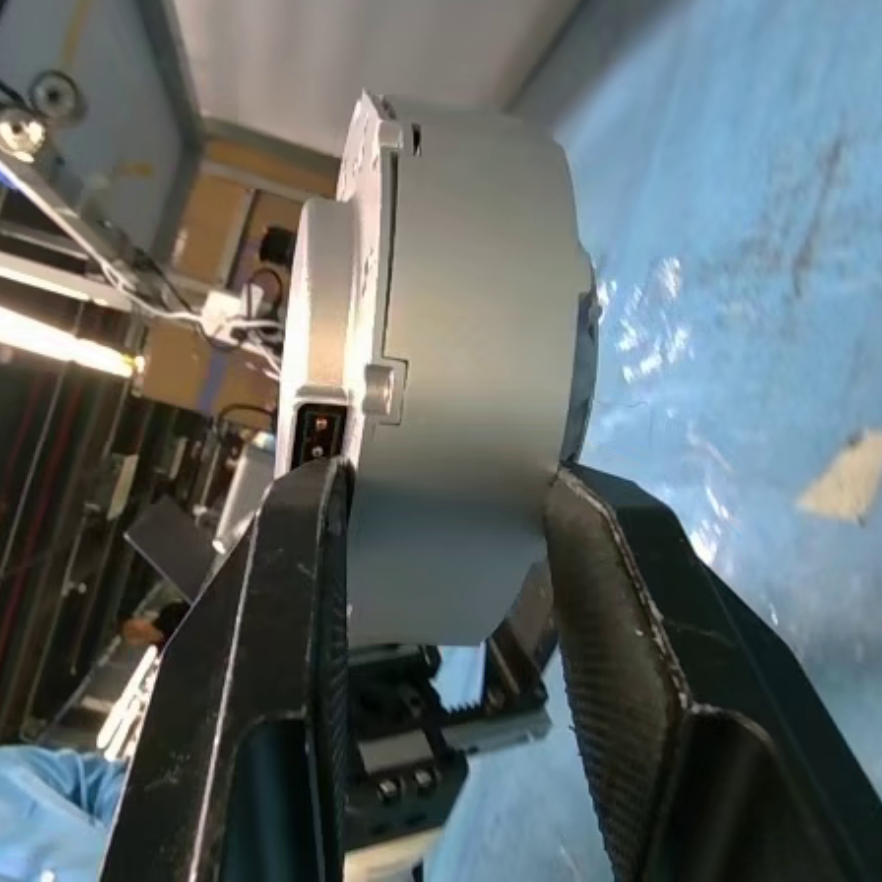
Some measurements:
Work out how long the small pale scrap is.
about 2.6 cm
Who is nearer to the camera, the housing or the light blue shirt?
the housing
